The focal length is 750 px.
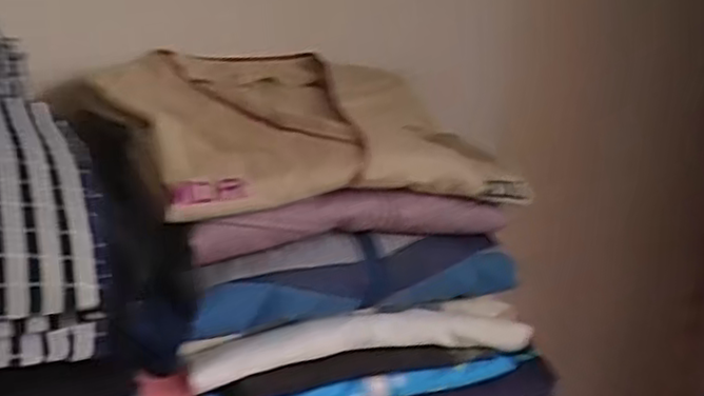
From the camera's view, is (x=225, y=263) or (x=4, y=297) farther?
(x=225, y=263)

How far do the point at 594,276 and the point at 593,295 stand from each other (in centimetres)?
3.2

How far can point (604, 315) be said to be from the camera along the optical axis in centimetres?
120.3

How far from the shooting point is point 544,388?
0.629 meters

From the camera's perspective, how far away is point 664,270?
3.498 feet

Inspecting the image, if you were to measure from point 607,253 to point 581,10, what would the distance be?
0.391 metres

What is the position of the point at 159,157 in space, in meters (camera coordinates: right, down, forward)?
(-0.118, -0.025, 0.457)

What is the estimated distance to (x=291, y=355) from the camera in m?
0.492

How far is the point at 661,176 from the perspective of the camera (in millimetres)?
1072

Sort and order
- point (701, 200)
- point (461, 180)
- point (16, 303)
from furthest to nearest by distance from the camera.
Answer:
point (701, 200), point (461, 180), point (16, 303)

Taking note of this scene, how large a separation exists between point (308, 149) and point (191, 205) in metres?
0.095

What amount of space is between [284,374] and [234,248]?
94 mm

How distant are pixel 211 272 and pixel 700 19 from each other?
0.809 meters

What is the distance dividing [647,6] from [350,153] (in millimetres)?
763

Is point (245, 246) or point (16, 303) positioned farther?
point (245, 246)

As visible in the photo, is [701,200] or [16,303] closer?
[16,303]

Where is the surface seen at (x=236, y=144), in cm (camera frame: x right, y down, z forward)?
(-8.0, -3.7, 51.7)

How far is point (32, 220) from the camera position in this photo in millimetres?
330

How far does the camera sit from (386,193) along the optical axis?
519mm

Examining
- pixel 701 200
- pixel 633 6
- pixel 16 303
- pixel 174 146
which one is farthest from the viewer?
pixel 633 6

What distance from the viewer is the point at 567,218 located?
1289 mm

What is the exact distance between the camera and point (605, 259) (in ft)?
3.970

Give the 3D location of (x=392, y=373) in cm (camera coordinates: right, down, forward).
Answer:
(3.0, 13.1, 55.8)
